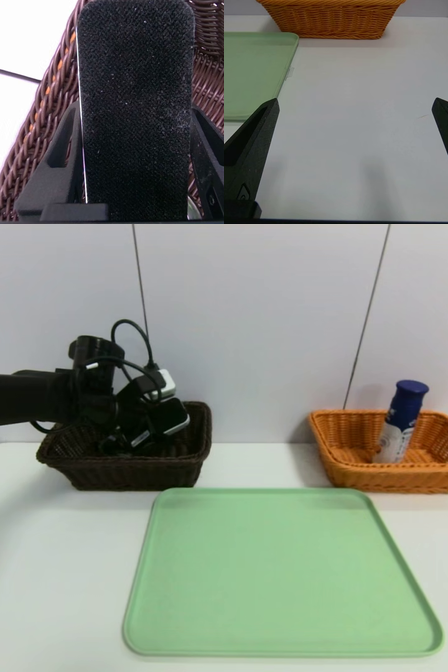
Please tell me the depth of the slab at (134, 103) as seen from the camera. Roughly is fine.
10 centimeters
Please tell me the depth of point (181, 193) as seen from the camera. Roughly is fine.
11 centimeters
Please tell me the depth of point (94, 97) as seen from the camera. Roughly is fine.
10 centimeters
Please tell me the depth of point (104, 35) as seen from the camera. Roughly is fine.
9 centimeters
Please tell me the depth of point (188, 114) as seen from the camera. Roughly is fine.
10 centimeters
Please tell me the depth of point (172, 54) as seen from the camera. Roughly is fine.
9 centimeters
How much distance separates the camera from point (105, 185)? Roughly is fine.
11 centimeters
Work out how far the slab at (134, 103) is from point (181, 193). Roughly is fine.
6 centimeters
